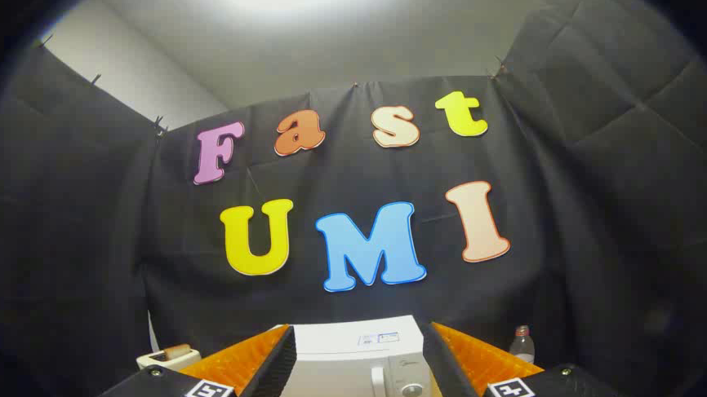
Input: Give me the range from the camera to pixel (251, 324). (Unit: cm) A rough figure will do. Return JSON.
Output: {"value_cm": 81}
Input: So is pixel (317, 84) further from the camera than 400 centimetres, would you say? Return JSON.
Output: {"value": false}
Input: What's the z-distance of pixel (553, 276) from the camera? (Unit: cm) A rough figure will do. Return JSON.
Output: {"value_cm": 64}
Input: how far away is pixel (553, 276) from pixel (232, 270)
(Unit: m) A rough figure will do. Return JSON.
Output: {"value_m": 1.13}
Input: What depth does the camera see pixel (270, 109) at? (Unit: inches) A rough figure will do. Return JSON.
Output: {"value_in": 47}
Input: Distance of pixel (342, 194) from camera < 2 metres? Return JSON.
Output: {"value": true}
